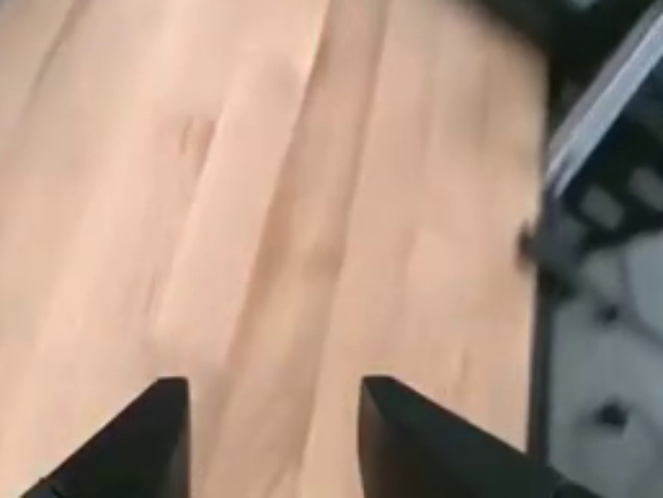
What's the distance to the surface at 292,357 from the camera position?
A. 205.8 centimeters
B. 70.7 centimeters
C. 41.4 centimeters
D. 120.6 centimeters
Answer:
C. 41.4 centimeters
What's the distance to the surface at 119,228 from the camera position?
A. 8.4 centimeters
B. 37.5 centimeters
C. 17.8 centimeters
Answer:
B. 37.5 centimeters
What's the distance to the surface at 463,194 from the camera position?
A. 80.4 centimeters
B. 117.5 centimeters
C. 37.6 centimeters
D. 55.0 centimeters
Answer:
D. 55.0 centimeters
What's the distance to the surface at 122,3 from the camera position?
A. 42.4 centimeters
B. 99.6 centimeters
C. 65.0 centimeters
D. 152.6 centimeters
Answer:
A. 42.4 centimeters
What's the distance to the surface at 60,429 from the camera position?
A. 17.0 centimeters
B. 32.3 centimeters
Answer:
B. 32.3 centimeters
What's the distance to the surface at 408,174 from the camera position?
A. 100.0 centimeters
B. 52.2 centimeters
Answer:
B. 52.2 centimeters
